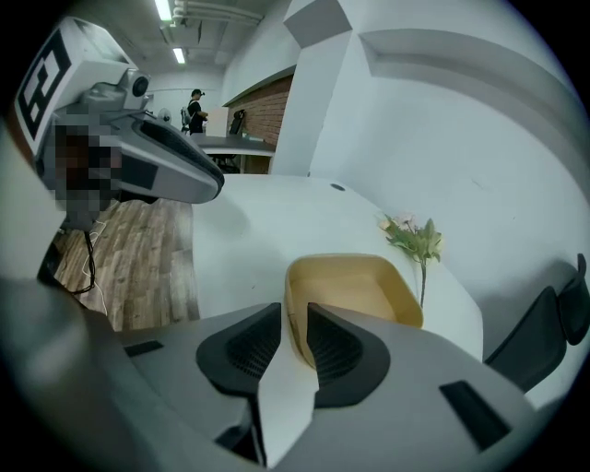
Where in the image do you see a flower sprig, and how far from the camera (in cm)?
(415,239), 29 centimeters
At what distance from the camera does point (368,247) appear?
Point (368,247) sits about 28 centimeters away.
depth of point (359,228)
Maybe 34 centimeters.
